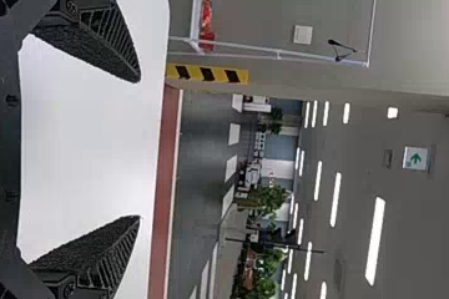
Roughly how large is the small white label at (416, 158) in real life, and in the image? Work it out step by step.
True size ~ 22.9 cm
Opposite edges: (404, 157), (427, 159)
Apparent size = sqrt((427 - 404)**2 + (159 - 157)**2) = 23 px
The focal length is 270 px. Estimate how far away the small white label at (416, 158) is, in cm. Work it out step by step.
Distance from the camera = focal length * true size / apparent size = 270 * 22.9 / 23 = 268.8 cm
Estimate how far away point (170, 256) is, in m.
3.10
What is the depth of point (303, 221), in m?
9.43
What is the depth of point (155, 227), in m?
2.58
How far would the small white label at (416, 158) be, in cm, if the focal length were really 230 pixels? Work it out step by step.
Distance from the camera = focal length * true size / apparent size = 230 * 22.9 / 23 = 229.0 cm
